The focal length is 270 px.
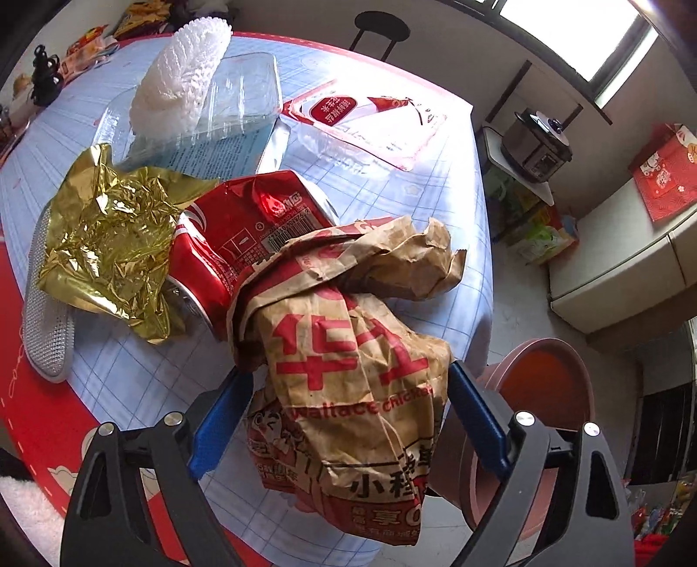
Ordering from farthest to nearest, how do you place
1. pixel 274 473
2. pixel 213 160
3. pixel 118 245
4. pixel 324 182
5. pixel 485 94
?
pixel 485 94 → pixel 324 182 → pixel 213 160 → pixel 118 245 → pixel 274 473

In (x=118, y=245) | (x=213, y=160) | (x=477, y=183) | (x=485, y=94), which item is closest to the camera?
(x=118, y=245)

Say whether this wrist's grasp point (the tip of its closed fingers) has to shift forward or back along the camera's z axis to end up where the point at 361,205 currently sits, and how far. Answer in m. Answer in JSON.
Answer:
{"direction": "forward", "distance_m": 0.088}

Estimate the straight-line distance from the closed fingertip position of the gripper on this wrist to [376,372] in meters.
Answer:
0.05

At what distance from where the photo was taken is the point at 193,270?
4.70 inches

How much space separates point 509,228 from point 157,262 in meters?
1.43

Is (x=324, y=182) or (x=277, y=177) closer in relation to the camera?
(x=277, y=177)

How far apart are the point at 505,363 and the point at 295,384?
0.778 feet

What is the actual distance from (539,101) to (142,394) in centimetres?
155.9

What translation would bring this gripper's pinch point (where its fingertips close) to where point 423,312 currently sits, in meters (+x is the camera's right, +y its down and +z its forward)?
(0.046, -0.022, 0.031)

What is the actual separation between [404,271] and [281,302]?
0.05 m

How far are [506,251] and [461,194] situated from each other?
1.30 m

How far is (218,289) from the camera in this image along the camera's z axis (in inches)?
4.83

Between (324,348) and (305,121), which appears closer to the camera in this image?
(324,348)

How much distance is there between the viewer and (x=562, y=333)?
1.18 meters

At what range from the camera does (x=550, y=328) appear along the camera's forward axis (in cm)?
116.4

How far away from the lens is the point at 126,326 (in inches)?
5.61

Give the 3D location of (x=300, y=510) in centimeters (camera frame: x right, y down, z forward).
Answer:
(-2.6, 12.2, 10.9)

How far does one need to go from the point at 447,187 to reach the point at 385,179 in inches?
2.32

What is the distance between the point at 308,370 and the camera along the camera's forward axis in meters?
0.08

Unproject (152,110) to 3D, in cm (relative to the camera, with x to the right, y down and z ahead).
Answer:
(-14.4, -13.3, 12.4)

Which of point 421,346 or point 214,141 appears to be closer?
point 421,346

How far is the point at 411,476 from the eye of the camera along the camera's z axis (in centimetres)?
7.3

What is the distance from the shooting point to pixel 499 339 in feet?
3.48

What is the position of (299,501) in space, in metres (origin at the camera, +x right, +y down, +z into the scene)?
(-0.026, 0.116, 0.112)

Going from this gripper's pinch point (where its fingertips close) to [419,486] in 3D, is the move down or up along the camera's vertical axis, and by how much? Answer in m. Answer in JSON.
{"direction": "down", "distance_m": 0.034}

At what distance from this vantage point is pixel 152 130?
137 mm
